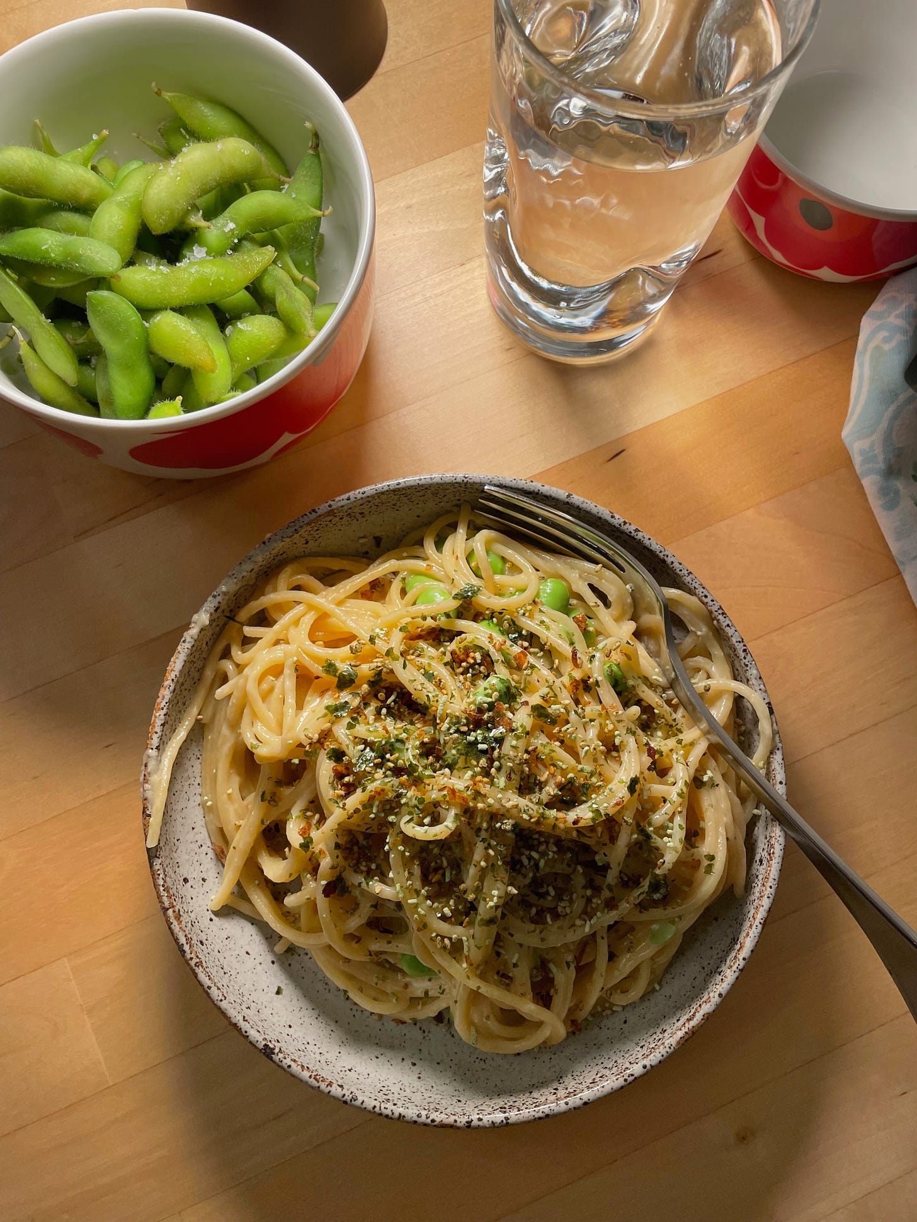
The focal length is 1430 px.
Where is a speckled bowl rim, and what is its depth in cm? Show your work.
Pixel: (762, 853)
Edge pixels: (307, 516), (620, 1088)
Span in the image = √((620 − 307)² + (1088 − 516)²) = 652 px
Real span ≈ 19.9 cm
Distance = focal length × real span / span in the image = 1430 × 19.9 / 652 = 43.6 cm
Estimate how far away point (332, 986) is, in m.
0.466
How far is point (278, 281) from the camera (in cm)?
45.5
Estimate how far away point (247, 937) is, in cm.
46.6
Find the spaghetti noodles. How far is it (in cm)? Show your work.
Pixel: (467, 780)
Edge pixels: (203, 677), (741, 882)
Span in the image = √((741 − 203)² + (882 − 677)²) = 576 px
Real span ≈ 18.4 cm
Distance = focal length × real span / span in the image = 1430 × 18.4 / 576 = 45.7 cm
